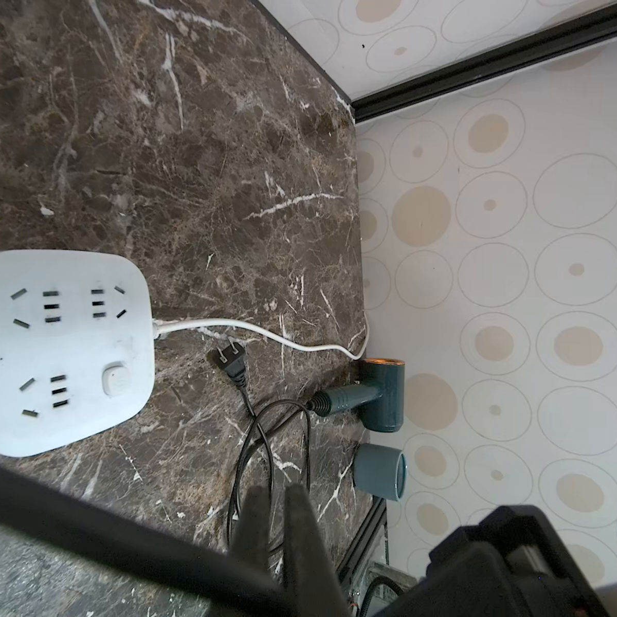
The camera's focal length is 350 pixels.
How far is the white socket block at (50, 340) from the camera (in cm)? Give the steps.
Real span ≈ 9.6 cm
Edges: (43, 250), (59, 446)
Span in the image = √((59 - 43)² + (446 - 250)²) = 197 px
Distance from the camera = focal length · real span / span in the image = 350 · 9.6 / 197 = 17.1 cm
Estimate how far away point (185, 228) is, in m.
0.295
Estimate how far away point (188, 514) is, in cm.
29.1
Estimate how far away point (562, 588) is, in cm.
10.3
